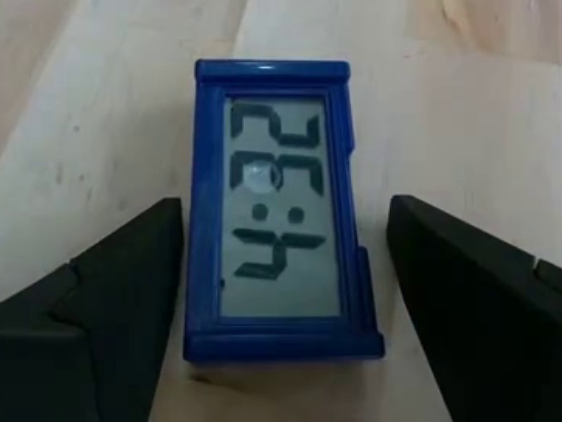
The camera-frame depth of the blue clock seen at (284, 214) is 4 inches.
